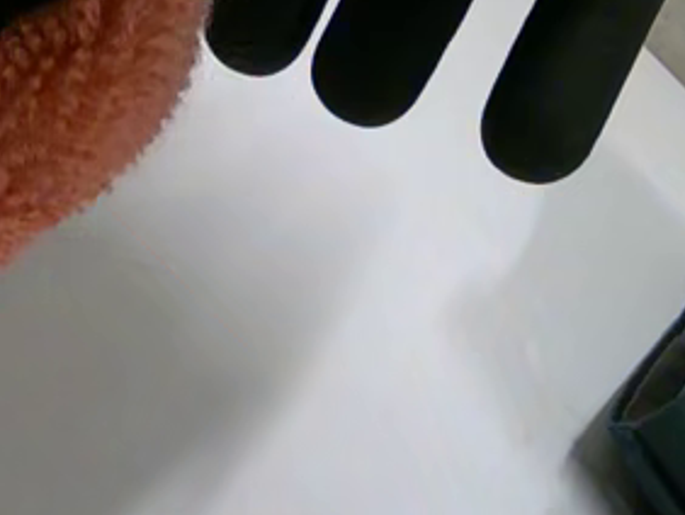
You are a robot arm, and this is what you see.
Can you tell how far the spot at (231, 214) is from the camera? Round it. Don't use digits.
twenty-seven centimetres
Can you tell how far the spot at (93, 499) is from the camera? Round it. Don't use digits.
nineteen centimetres
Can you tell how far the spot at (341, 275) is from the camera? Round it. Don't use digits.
twenty-eight centimetres
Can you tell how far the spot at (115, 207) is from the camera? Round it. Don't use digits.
twenty-four centimetres
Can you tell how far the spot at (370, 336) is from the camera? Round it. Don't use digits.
twenty-eight centimetres
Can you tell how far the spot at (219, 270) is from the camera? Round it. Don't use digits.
twenty-five centimetres
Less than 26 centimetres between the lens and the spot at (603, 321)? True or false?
false
